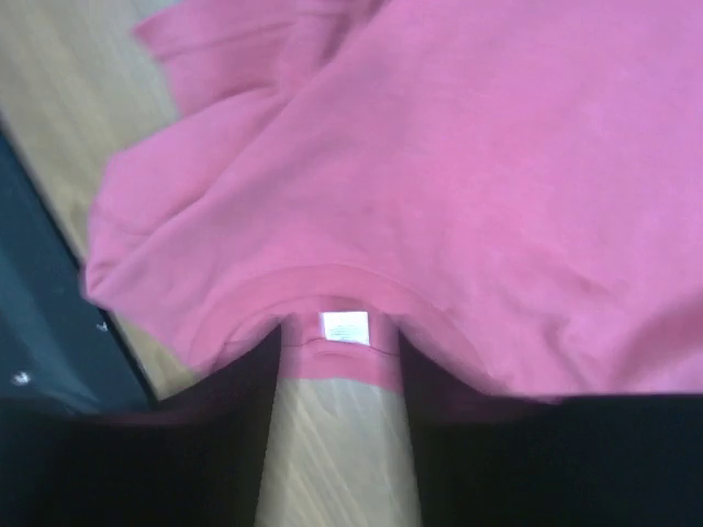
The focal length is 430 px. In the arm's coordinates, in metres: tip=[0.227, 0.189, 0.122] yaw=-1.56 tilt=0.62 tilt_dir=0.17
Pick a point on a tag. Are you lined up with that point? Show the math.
Tag: at (343, 326)
Going straight down, the gripper lands at: (364, 251)
Gap right in the image: about -0.014 m
Gap up in the image: about -0.048 m
Image right, in the arm's axes = (cos(yaw), sin(yaw)) = (cos(-1.56), sin(-1.56)) = (0.011, -1.000)
Image up, in the arm's axes = (-sin(yaw), cos(yaw)) = (1.000, 0.011)
Move = gap right * image right + gap up * image up = -0.014 * (0.011, -1.000) + (-0.048) * (1.000, 0.011) = (-0.048, 0.013) m
Target = tip + move = (0.227, 0.189) + (-0.048, 0.013) = (0.179, 0.202) m
Length of the move = sqrt((-0.048)^2 + 0.013^2) = 0.050 m
Lined up (within 0.02 m)? 0.050 >= 0.02, so no
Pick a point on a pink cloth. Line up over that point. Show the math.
Pink cloth: at (472, 172)
Going straight down, the gripper lands at: (364, 251)
Gap right in the image: about 0.059 m
Gap up in the image: about 0.045 m
Image right, in the arm's axes = (cos(yaw), sin(yaw)) = (cos(-1.56), sin(-1.56)) = (0.011, -1.000)
Image up, in the arm's axes = (-sin(yaw), cos(yaw)) = (1.000, 0.011)
Move = gap right * image right + gap up * image up = 0.059 * (0.011, -1.000) + 0.045 * (1.000, 0.011) = (0.046, -0.059) m
Target = tip + move = (0.227, 0.189) + (0.046, -0.059) = (0.273, 0.130) m
Length of the move = sqrt(0.046^2 + (-0.059)^2) = 0.075 m
Lined up before moving (within 0.02 m)? 0.075 >= 0.02, so no
